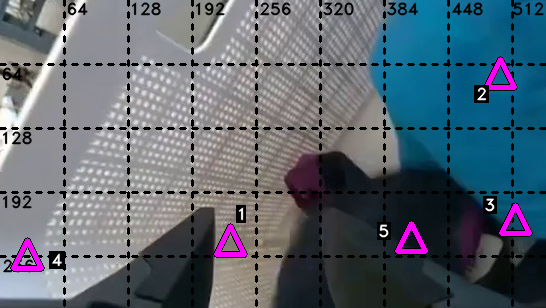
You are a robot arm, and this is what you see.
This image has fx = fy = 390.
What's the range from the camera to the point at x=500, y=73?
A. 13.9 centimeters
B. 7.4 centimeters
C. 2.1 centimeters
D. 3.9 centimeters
A. 13.9 centimeters
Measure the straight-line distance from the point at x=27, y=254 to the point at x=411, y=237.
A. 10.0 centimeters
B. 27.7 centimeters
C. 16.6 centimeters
C. 16.6 centimeters
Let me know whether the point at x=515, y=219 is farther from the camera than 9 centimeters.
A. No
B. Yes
B. Yes
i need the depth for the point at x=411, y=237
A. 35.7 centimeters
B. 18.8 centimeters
B. 18.8 centimeters
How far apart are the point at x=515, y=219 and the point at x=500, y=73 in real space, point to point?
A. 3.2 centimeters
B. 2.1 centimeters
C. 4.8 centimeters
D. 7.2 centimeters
D. 7.2 centimeters
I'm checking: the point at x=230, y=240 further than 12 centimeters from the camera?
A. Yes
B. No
A. Yes
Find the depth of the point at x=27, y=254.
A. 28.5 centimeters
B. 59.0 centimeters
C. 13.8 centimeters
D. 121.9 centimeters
C. 13.8 centimeters
